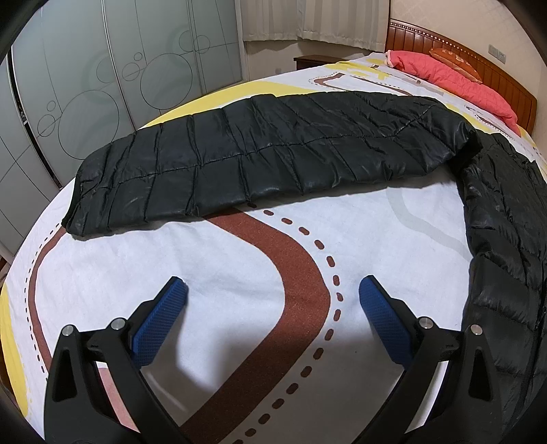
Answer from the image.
> Could you work out the distance between the bedsheet at column 212, row 266 and point column 397, row 163?
[1] 0.238 m [2] 0.159 m
2
> the depth at the bedsheet at column 212, row 266?
[1] 0.043 m [2] 0.119 m [3] 0.072 m
2
> How far away does point column 326, row 382 sit from the point where this was shot?
[1] 0.077 m [2] 0.122 m
1
> Could you estimate how much farther point column 397, row 163 is from the camera than point column 198, row 338?
[1] 0.054 m [2] 0.013 m [3] 0.021 m [4] 0.033 m
1
> Is point column 184, row 297 less than 0.16 m away from where the picture was taken?
[1] No [2] Yes
2
